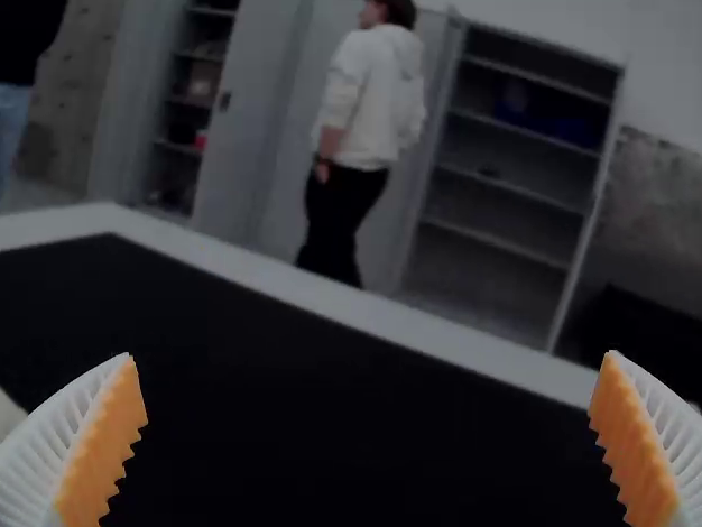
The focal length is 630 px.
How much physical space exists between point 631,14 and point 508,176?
147.3cm

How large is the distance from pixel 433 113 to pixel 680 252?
6.264ft

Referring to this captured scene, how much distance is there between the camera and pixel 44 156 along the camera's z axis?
4640 millimetres

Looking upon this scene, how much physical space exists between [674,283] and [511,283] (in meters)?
1.16

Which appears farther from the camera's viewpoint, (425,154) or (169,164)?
(169,164)

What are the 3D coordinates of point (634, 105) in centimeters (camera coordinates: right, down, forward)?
(183.7, -103.5, 352.7)

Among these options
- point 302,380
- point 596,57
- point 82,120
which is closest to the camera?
point 302,380

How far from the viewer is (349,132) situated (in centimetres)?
230.3

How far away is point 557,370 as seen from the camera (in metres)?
1.02

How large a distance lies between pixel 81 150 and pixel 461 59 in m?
3.01

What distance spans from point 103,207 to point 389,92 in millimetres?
1328

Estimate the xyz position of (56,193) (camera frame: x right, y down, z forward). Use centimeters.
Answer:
(-236.8, -57.2, 443.1)

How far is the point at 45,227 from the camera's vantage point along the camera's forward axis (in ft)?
3.34

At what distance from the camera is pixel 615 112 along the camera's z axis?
2.99 metres

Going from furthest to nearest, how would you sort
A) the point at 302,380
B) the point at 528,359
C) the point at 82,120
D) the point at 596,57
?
the point at 82,120
the point at 596,57
the point at 528,359
the point at 302,380

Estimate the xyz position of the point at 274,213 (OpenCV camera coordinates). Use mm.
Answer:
(-494, -321, 3977)

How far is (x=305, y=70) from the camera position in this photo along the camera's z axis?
148.19 inches

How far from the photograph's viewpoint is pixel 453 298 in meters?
4.00

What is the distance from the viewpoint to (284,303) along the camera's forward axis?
95.9 cm

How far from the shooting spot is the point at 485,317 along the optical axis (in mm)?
3786

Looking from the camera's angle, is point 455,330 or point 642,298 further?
point 642,298

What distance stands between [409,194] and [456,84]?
945 millimetres

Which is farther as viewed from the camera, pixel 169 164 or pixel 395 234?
pixel 169 164
